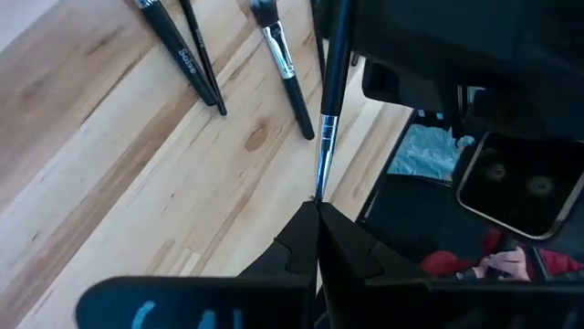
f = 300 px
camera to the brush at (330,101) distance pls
approximately 94 millimeters
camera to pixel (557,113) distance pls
approximately 87 millimeters
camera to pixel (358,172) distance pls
approximately 422 millimeters
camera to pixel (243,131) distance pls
approximately 250 millimeters
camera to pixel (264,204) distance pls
approximately 292 millimeters
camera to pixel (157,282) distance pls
approximately 34 millimeters
